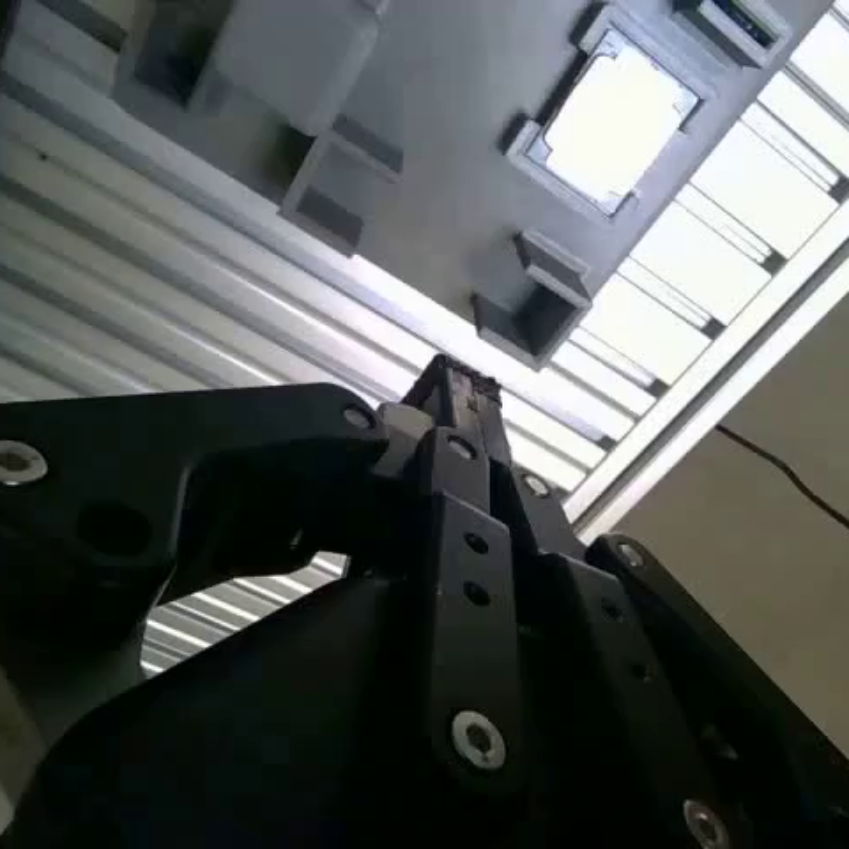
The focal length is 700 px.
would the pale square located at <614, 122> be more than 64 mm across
no
